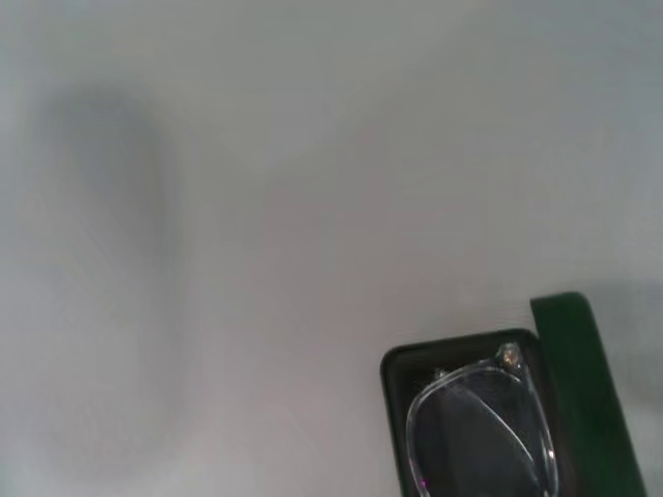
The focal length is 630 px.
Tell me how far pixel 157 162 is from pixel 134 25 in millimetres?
79

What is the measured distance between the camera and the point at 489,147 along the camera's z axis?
29.8cm

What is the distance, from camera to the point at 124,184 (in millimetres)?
300

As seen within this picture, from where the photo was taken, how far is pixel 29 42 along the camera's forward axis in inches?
12.75

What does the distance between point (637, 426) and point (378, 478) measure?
107 millimetres

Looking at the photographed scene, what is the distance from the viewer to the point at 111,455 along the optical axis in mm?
264

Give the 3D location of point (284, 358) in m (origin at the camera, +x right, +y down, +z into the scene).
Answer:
(-0.023, 0.047, 0.272)

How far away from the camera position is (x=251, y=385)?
269 mm

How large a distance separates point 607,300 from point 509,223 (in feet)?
0.174

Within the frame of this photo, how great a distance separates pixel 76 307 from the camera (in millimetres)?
284

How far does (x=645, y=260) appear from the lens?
10.81 inches

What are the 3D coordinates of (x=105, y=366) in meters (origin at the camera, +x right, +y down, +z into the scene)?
(-0.102, 0.051, 0.276)

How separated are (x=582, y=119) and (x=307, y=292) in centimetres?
15.3

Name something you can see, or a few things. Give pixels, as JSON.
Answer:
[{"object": "glasses", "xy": [481, 435]}, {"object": "case", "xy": [581, 393]}]

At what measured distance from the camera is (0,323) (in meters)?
0.282
